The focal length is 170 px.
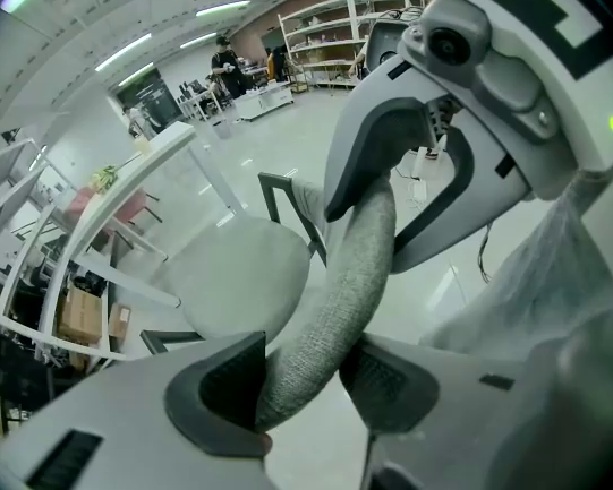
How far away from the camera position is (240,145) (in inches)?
80.53

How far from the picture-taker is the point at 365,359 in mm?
79

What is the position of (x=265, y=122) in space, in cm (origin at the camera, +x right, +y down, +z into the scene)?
(-63.8, -197.1, 235.2)

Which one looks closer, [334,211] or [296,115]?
[334,211]

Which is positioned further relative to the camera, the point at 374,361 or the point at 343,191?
the point at 343,191

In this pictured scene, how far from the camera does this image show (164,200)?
175.6 centimetres

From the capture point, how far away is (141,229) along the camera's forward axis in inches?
62.05

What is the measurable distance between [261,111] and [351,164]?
3454 millimetres

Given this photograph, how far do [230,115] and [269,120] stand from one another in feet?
5.265

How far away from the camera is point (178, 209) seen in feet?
5.128

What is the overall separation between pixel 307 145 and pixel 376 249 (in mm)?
1940

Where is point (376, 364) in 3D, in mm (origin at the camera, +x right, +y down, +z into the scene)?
(35, 59, 71)

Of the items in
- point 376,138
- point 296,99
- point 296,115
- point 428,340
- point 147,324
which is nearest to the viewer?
point 376,138

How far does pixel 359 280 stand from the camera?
10.1 centimetres

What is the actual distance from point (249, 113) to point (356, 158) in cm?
338.4

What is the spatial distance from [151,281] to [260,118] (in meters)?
2.972

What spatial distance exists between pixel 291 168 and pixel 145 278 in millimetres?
1694

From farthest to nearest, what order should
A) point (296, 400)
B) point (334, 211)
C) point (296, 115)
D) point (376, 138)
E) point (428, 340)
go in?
1. point (296, 115)
2. point (428, 340)
3. point (334, 211)
4. point (376, 138)
5. point (296, 400)

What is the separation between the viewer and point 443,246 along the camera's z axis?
0.080m

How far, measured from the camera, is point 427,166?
1.218m

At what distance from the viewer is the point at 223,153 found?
6.671ft

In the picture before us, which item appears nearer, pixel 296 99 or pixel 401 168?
pixel 401 168

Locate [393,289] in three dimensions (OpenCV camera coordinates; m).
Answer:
(0.469, 0.237, 0.851)
